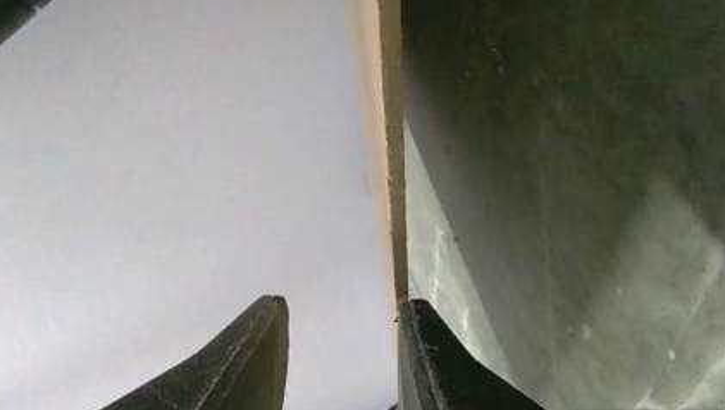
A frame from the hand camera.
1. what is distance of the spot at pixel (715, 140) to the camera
12.4 cm
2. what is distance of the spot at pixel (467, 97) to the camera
26.8 cm
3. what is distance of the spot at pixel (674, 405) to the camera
16.5 cm
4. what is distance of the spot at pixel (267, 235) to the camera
60.5 cm
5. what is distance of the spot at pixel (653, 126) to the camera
14.3 cm
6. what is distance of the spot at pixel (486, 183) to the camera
27.3 cm
